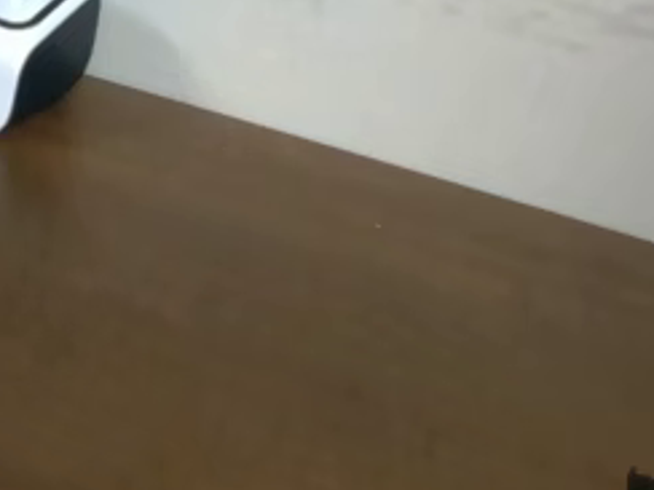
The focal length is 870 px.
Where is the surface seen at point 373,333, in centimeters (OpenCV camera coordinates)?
(2.1, 4.3, 44.4)

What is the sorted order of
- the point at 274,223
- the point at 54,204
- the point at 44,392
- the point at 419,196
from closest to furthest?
1. the point at 44,392
2. the point at 54,204
3. the point at 274,223
4. the point at 419,196

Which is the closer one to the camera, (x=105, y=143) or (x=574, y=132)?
(x=105, y=143)

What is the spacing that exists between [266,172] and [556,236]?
19.2cm

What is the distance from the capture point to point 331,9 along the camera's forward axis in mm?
583

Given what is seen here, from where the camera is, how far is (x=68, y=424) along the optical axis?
1.078 ft

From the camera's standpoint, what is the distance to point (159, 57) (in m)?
0.612

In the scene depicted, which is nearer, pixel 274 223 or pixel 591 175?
pixel 274 223

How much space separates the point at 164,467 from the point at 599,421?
0.711 feet

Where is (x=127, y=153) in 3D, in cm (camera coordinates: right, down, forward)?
(-12.6, -5.7, 53.3)

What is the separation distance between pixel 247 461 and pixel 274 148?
29.7 cm

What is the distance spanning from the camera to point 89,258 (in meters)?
0.429

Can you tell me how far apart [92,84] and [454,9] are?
0.253 metres

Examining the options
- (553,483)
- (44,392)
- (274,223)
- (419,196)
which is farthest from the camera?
(419,196)

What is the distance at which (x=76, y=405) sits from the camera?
339mm

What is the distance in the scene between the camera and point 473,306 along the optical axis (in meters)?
0.494

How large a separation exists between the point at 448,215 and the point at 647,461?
209 mm

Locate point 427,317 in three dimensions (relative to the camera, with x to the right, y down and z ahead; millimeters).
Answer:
(50, 37, 473)

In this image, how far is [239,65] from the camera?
2.001 ft

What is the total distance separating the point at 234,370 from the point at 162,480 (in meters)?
0.076

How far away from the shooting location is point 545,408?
433 mm

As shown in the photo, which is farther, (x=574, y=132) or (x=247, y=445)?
(x=574, y=132)

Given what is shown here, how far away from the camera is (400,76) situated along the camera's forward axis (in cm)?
60.0
